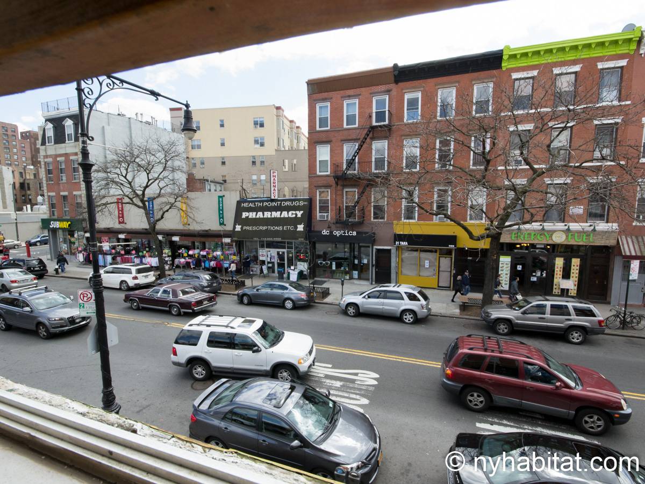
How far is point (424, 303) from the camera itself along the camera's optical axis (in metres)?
14.5

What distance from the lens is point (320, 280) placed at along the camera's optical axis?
22734mm

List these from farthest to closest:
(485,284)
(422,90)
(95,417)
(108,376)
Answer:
(422,90) > (485,284) > (108,376) > (95,417)

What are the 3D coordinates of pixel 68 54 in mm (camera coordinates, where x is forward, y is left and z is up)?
(1174, 902, 665)

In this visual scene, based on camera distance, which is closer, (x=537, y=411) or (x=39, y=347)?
(x=537, y=411)

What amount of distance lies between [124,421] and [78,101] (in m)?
7.09

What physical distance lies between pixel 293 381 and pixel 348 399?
5.47 ft

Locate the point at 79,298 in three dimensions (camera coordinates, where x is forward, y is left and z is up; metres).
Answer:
(8.20, 6.02, -1.41)

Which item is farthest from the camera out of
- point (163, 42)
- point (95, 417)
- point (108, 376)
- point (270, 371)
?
point (270, 371)

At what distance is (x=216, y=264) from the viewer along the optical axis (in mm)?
24953

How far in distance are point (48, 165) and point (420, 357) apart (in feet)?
132

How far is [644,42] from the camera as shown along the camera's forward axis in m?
16.4

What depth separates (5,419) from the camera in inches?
81.1

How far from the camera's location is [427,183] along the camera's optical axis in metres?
16.1

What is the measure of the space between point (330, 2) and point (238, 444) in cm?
667

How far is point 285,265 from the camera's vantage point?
80.7 ft

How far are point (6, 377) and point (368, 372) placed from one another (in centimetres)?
1066

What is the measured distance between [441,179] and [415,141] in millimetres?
3368

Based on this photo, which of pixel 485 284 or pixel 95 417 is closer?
pixel 95 417

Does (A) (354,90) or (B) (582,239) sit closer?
(B) (582,239)

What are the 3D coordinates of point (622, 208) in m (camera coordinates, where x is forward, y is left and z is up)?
(12.53, -11.38, 1.25)

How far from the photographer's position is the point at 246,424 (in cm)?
590

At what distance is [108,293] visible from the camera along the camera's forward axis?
20.2m
